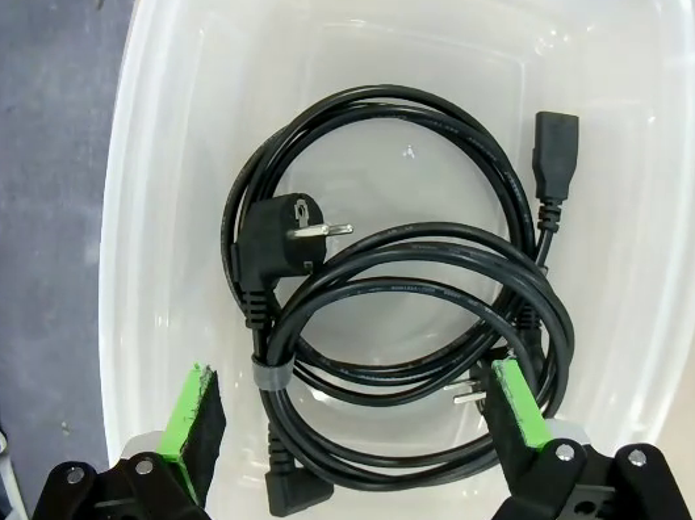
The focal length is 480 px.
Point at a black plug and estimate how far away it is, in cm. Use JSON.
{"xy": [281, 242], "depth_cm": 20.1}
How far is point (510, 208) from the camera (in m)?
0.23
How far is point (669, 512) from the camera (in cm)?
7.1
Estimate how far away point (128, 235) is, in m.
0.13
